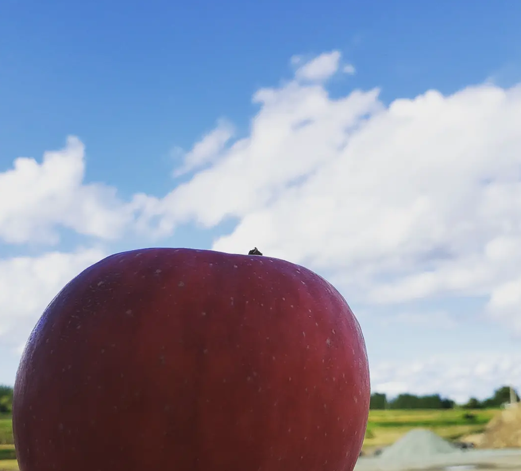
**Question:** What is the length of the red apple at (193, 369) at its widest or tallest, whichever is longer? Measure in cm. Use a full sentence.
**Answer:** The physical length of the red apple at (193, 369) comes to roughly 7.8 centimeters.

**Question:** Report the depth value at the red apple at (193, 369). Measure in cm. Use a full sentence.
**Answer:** Seen from the camera, the red apple at (193, 369) lies at a depth of 19.3 centimeters.

